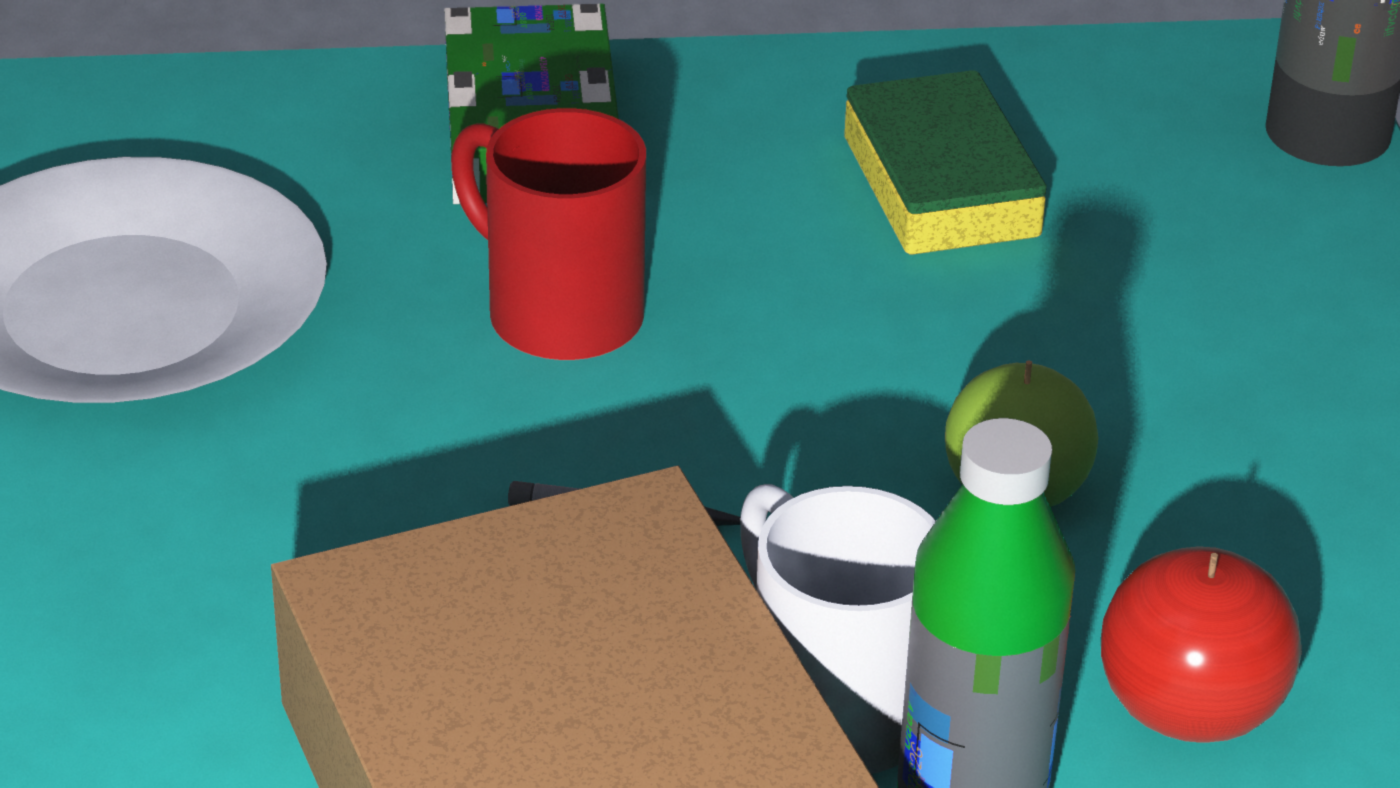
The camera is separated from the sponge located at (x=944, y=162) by 1.51 m.
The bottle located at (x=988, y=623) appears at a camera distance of 1.13 m.
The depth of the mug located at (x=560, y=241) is 1.39 m.
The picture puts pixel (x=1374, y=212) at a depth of 1.53 m.
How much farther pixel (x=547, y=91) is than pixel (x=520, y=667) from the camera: 0.37 m.
